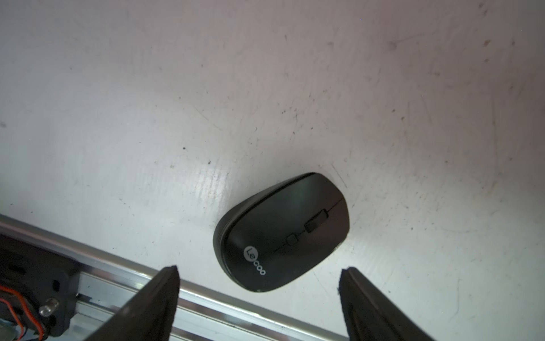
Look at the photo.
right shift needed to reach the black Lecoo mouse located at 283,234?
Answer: Yes.
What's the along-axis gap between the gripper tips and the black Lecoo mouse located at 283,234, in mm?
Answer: 35 mm.
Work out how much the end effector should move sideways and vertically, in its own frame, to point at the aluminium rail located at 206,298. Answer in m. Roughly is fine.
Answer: Left by 0.05 m and down by 0.08 m.
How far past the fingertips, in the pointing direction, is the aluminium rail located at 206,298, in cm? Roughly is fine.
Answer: 4 cm.
